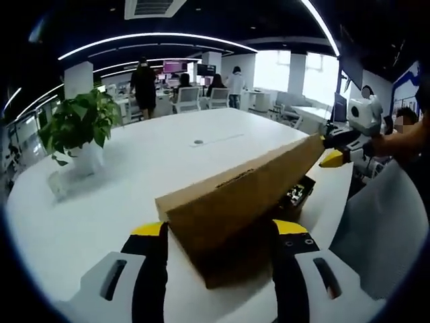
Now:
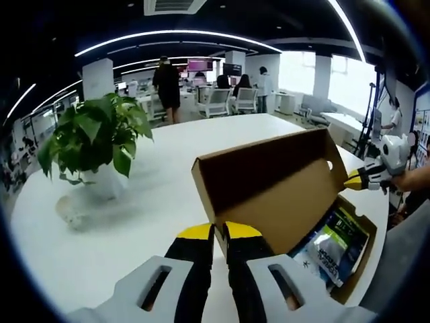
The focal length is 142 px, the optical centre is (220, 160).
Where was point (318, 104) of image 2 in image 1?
[292, 100]
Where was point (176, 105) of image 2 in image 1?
[152, 107]
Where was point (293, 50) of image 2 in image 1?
[269, 49]
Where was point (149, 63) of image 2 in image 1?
[128, 66]
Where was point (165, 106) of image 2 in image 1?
[141, 107]
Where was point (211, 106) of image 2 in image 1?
[182, 105]
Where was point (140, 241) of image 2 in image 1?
[109, 198]
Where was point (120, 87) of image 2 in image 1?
[100, 90]
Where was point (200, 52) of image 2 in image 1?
[177, 53]
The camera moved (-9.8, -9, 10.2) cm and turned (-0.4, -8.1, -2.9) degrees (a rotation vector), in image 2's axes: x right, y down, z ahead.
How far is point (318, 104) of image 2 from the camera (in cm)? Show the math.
Same point in image 1: (292, 100)
Lens distortion: too large to triangulate
Depth by eye ≈ 361.8 cm
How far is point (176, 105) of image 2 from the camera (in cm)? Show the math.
Same point in image 1: (152, 107)
Lens distortion: too large to triangulate
Depth by eye ≈ 256.1 cm
